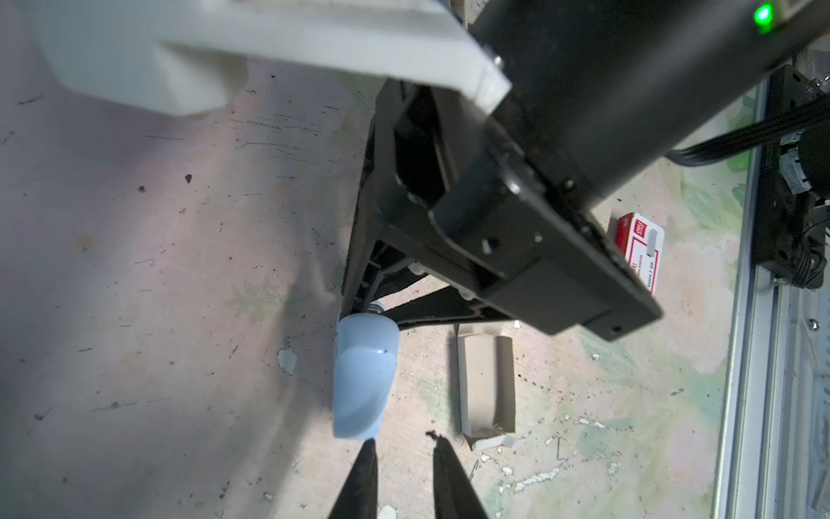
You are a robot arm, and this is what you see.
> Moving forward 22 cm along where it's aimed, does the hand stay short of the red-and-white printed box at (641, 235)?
no
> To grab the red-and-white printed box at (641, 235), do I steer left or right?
right
